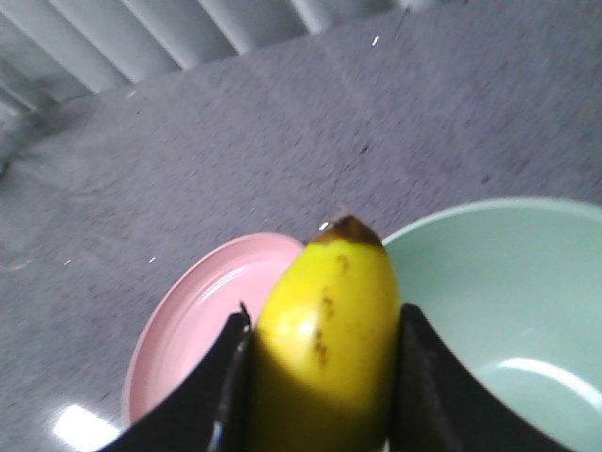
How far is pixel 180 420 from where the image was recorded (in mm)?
68

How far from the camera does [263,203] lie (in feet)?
1.59

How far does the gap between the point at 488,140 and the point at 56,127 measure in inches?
37.55

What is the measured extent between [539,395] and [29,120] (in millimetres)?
1292

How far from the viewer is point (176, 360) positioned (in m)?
0.42

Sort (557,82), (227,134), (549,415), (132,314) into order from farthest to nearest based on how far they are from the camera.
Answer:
(227,134) → (132,314) → (557,82) → (549,415)

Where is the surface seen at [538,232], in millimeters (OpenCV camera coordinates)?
(113, 8, 225)

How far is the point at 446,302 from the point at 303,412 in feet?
0.66

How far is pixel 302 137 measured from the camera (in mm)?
515

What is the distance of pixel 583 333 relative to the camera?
0.799 feet

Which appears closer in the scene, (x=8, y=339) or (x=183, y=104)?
(x=8, y=339)

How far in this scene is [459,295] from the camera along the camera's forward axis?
267 mm

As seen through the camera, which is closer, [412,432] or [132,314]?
[412,432]

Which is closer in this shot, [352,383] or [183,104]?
[352,383]

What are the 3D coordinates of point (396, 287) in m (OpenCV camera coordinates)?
(0.022, 0.017, 0.108)

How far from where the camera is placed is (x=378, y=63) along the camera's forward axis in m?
0.52

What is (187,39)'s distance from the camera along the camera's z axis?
715mm

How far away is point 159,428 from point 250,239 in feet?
1.19

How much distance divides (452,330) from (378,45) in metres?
0.37

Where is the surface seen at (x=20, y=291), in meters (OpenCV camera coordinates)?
(-0.408, 0.108, 0.667)

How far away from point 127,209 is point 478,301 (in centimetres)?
50.8

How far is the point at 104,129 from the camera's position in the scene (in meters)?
0.85

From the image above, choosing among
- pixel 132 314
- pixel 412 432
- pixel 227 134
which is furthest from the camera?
pixel 227 134
